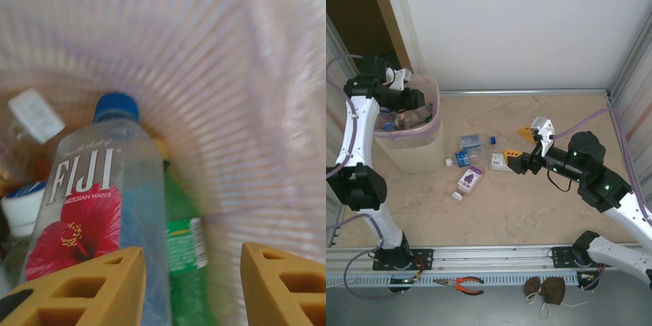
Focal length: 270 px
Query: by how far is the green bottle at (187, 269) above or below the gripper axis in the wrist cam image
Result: 6.3 centimetres down.
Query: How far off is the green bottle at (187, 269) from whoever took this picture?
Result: 16.6 centimetres.
